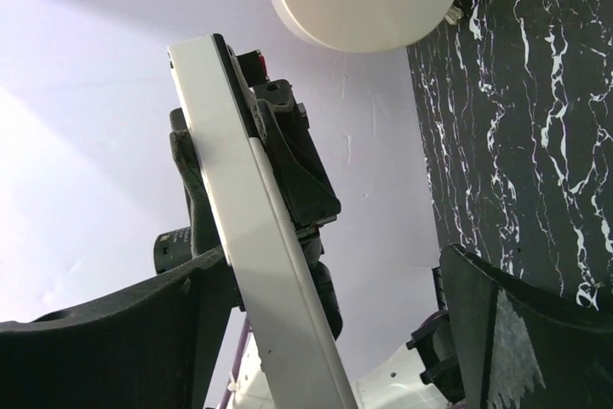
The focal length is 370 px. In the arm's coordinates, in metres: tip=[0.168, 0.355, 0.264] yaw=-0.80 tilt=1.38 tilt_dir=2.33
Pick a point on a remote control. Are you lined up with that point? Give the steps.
Remote control: pixel (254, 214)
Where the gripper would land if lowered vertically: right of the image
Offset right in the image ~ 0.002 m
Offset up in the image ~ 0.032 m
Image right, in the arm's axes = (cos(yaw), sin(yaw)) = (cos(-0.80), sin(-0.80)) = (0.697, -0.717)
Image up, in the arm's axes = (-sin(yaw), cos(yaw)) = (0.717, 0.697)
Move = offset right * image right + offset up * image up = 0.002 * (0.697, -0.717) + 0.032 * (0.717, 0.697) = (0.024, 0.021) m
Target = tip + move = (0.168, 0.355) + (0.024, 0.021) = (0.192, 0.376) m
Distance to move = sqrt(0.024**2 + 0.021**2) = 0.032 m
Lined up (within 0.02 m)? 0.032 >= 0.02, so no
